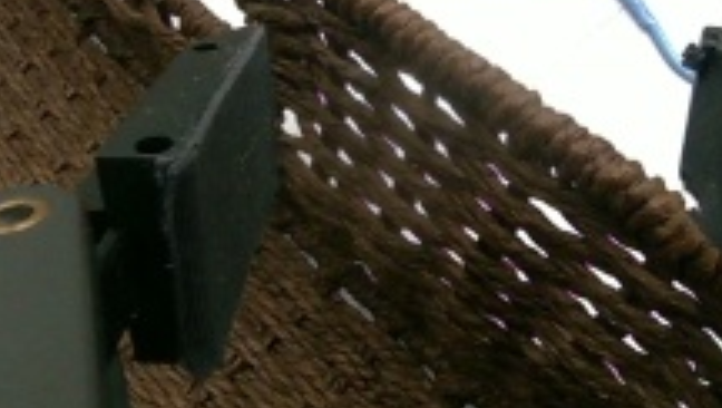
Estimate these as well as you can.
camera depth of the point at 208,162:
8 cm
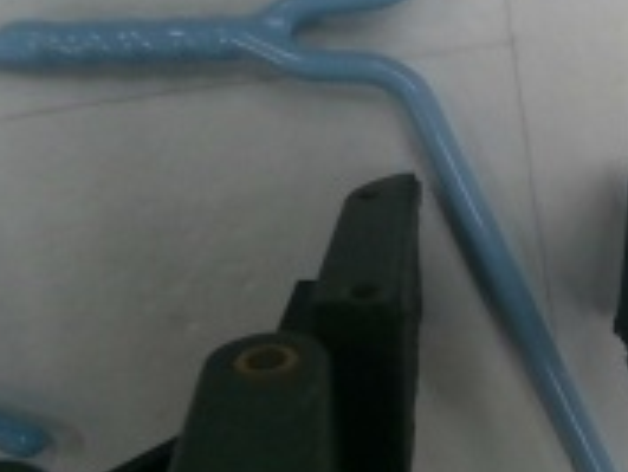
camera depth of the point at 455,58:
10 cm
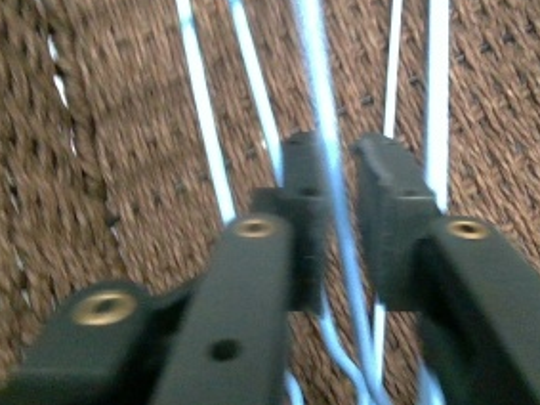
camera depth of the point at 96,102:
19 cm
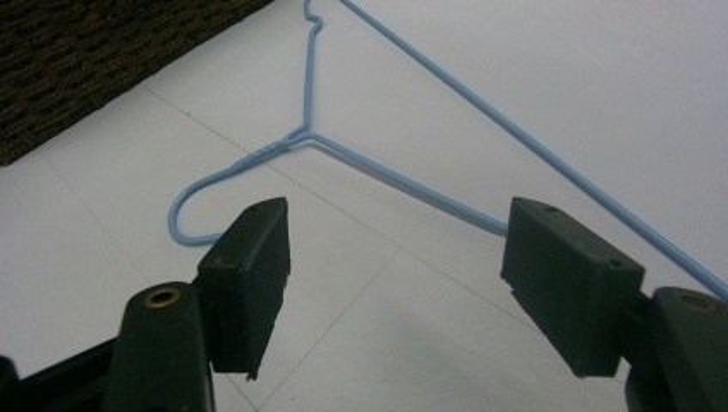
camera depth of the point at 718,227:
16 cm
